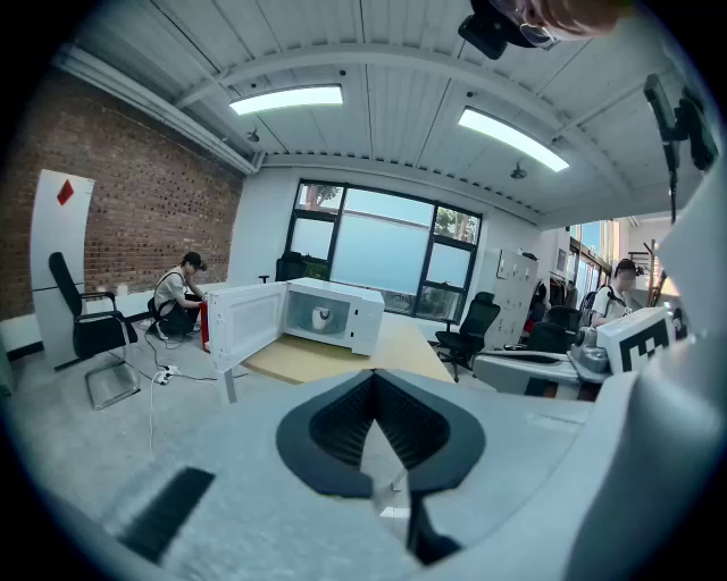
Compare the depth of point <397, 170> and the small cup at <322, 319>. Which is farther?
point <397, 170>

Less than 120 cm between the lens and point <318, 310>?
yes

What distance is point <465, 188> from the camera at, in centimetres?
about 229.4 cm

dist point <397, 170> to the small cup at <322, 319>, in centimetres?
about 258.5 cm

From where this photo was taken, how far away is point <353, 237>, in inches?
about 108.0 in

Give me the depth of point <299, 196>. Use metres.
about 2.622 m

